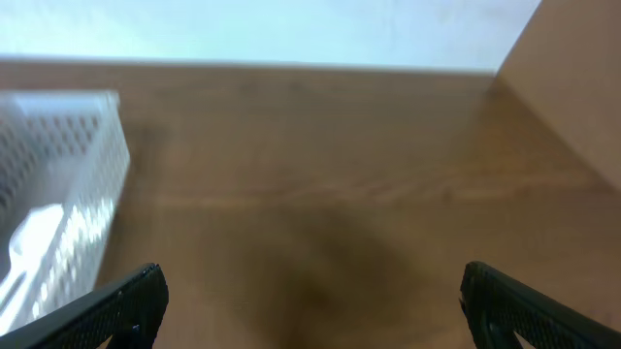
gripper to the white basket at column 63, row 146: go left or go right? Confirmed: left.
